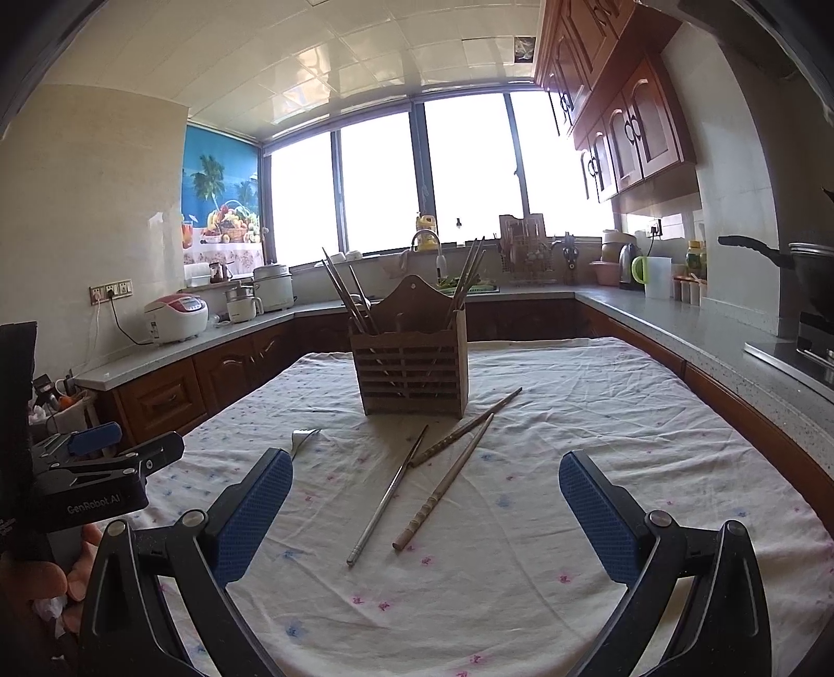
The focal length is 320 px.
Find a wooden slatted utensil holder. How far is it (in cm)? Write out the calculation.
Location: (412, 367)
Opposite edges: (408, 275), (408, 412)
Apparent span = 412 − 275 = 137 px
Physical span ≈ 19.1 cm
Distance from the camera = focal length × physical span ÷ apparent span = 320 × 19.1 ÷ 137 = 44.6 cm
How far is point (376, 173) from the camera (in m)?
2.05
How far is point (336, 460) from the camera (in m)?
0.33
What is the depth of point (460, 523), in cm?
22.9
